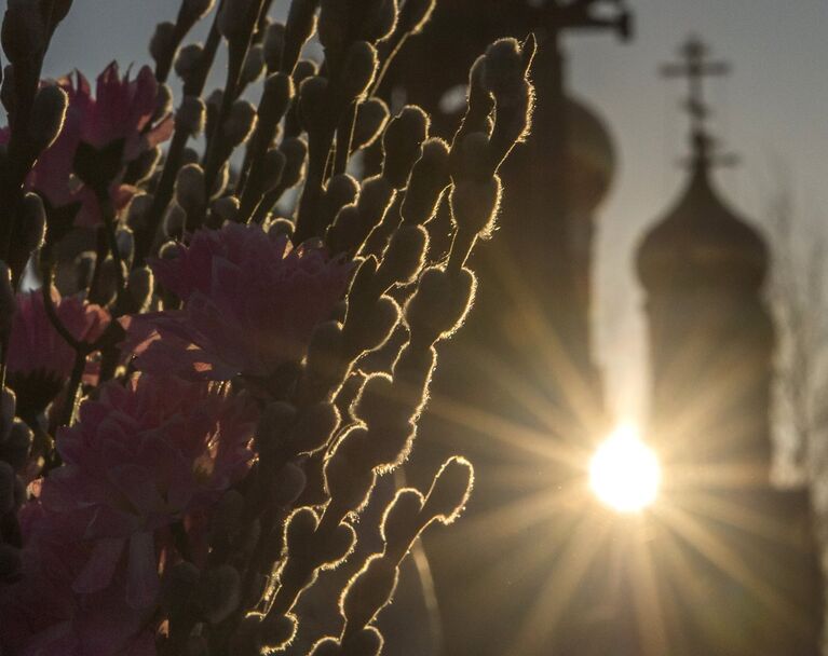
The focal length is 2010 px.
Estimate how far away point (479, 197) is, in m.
0.464
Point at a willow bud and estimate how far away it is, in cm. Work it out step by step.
Location: (404, 144)
Edge pixels: (393, 185), (416, 106)
Apparent size = sqrt((416 - 393)**2 + (185 - 106)**2) = 82 px
Physical size ~ 2.0 cm
Distance from the camera = focal length * physical size / apparent size = 2010 * 2.0 / 82 = 49.0 cm
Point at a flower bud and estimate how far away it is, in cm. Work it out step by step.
Location: (426, 182)
Edge pixels: (414, 222), (442, 139)
Apparent size = sqrt((442 - 414)**2 + (222 - 139)**2) = 88 px
Physical size ~ 2.1 cm
Distance from the camera = focal length * physical size / apparent size = 2010 * 2.1 / 88 = 48.0 cm
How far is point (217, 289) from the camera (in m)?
0.476
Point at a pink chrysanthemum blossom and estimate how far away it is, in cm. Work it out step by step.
Location: (145, 473)
Edge pixels: (73, 589), (209, 384)
Apparent size = sqrt((209 - 73)**2 + (589 - 384)**2) = 246 px
Physical size ~ 5.8 cm
Distance from the camera = focal length * physical size / apparent size = 2010 * 5.8 / 246 = 47.4 cm
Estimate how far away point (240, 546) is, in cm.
46.8
